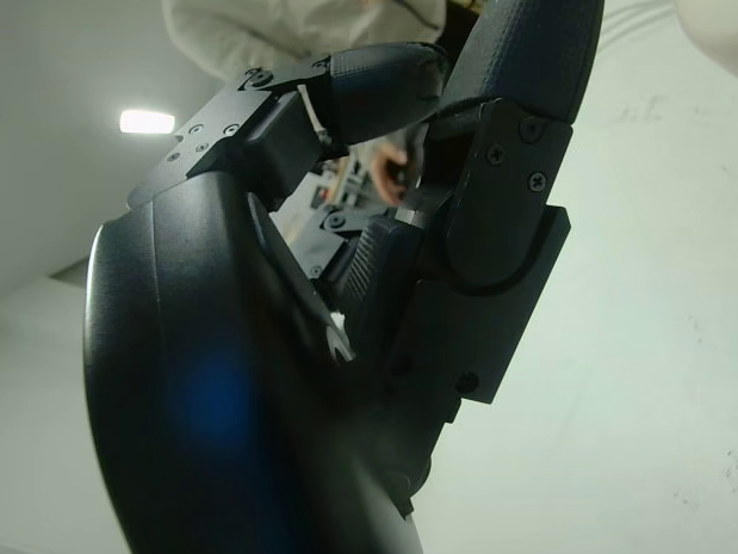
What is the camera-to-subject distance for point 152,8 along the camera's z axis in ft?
5.686

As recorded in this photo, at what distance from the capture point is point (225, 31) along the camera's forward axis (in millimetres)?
674

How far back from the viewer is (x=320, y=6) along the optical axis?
0.654 metres

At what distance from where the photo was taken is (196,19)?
0.658m
